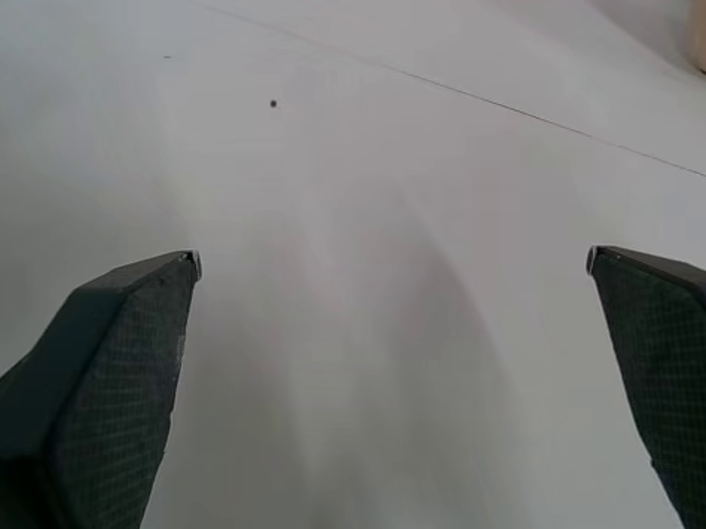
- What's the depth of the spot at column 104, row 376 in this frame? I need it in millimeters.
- 69 millimeters
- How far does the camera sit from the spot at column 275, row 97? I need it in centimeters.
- 20.5 centimeters
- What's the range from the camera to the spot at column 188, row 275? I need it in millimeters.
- 105 millimeters
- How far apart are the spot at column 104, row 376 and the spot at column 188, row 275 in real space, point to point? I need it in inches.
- 1.5 inches
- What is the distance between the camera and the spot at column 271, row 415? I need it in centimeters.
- 12.3 centimeters
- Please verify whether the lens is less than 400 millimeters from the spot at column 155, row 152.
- yes
